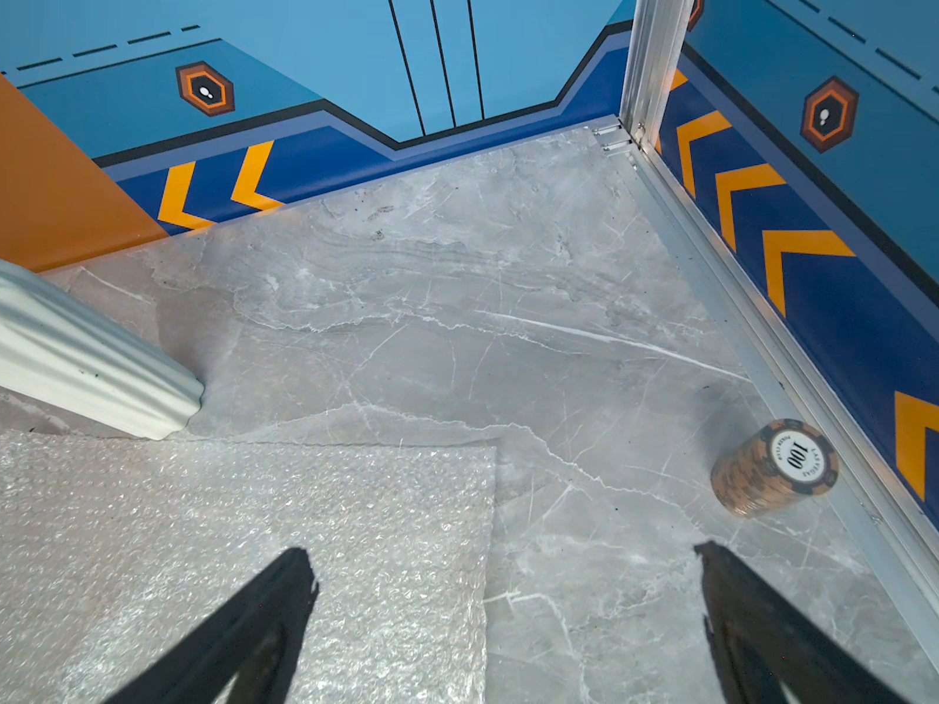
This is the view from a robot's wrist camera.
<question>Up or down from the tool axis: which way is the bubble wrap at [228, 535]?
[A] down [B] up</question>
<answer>A</answer>
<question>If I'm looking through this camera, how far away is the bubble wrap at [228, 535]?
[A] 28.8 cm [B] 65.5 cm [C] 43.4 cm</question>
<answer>A</answer>
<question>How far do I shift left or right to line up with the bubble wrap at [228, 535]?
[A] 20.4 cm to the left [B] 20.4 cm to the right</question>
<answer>A</answer>
